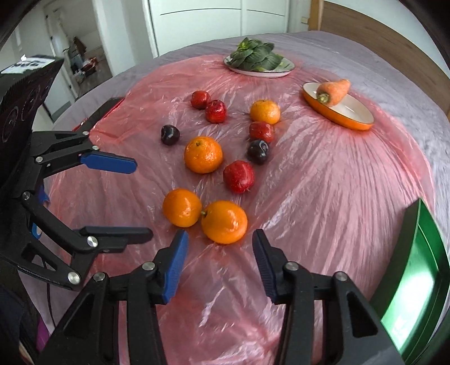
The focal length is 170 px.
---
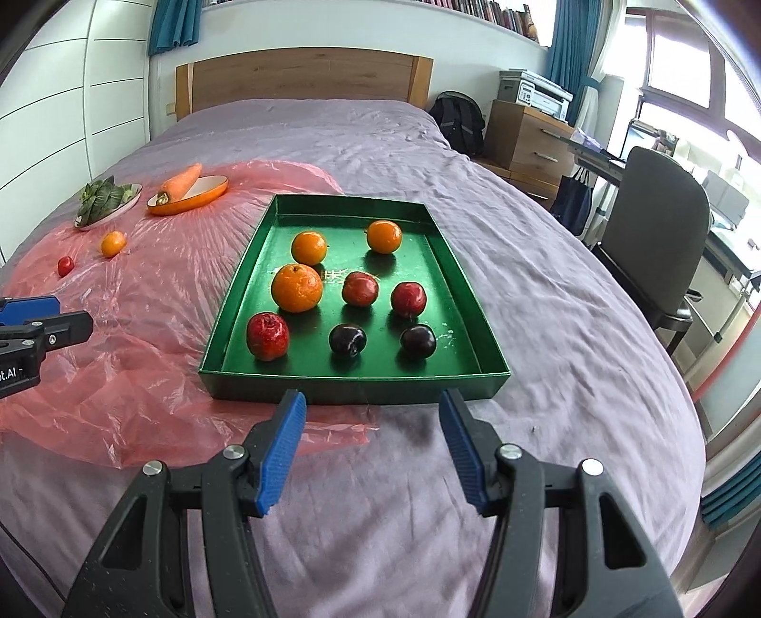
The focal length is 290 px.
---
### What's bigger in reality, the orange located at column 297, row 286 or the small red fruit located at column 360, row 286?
the orange

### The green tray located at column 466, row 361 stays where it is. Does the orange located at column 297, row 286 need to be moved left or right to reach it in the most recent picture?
right

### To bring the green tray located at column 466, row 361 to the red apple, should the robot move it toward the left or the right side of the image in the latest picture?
left

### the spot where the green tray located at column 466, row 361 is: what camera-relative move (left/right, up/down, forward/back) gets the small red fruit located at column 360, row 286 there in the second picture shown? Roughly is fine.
91 millimetres right / 64 millimetres down / 11 millimetres back

